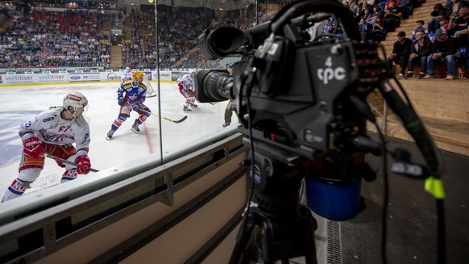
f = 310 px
I want to know how far the white jersey with red stripe near x=58, y=130 is from the camera.
~3.99 m
